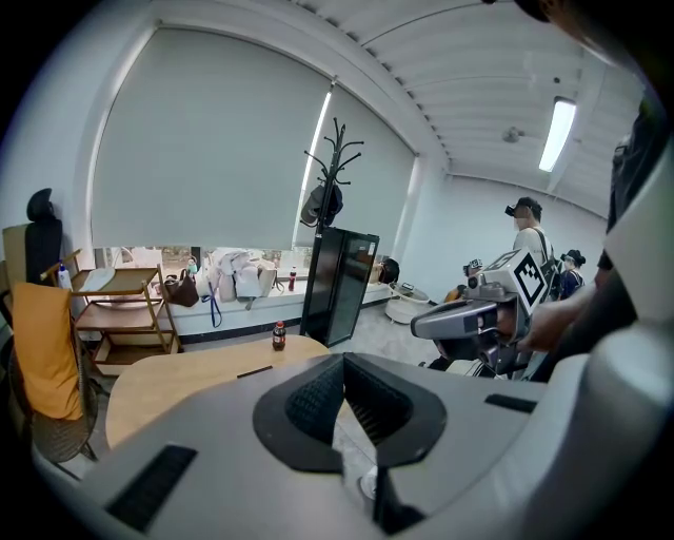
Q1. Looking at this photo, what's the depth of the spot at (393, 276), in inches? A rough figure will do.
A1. 92 in.

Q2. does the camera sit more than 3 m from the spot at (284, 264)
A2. No.

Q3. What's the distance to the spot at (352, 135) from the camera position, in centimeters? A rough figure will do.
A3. 139 cm.

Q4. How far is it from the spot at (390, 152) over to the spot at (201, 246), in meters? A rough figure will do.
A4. 2.39 m.

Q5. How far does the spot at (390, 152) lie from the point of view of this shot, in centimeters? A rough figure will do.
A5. 180 cm.

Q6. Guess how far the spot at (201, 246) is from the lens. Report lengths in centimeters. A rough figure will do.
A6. 100 cm.

